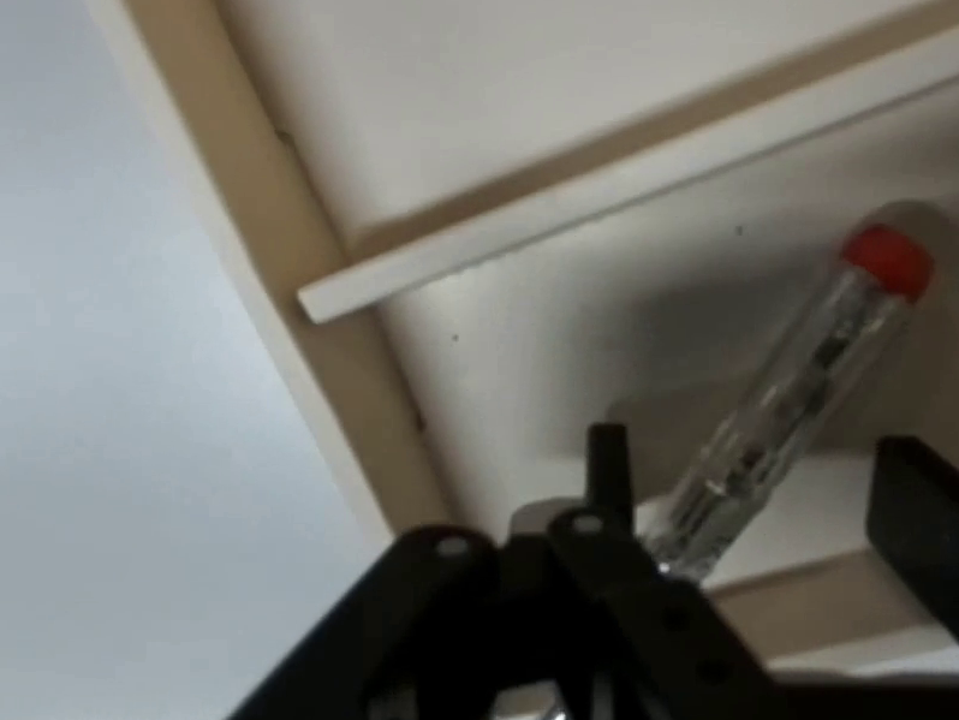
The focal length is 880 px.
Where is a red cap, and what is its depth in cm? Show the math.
Position in the image: (879, 249)
Endpoints: (854, 233), (928, 284)
Size in the image = √((928 − 854)² + (284 − 233)²) = 90 px
Actual size ≈ 1.5 cm
Distance from the camera = focal length × actual size ÷ size in the image = 880 × 1.5 ÷ 90 = 14.7 cm
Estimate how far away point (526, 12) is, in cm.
14.4
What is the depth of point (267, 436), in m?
0.184
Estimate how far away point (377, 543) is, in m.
0.154
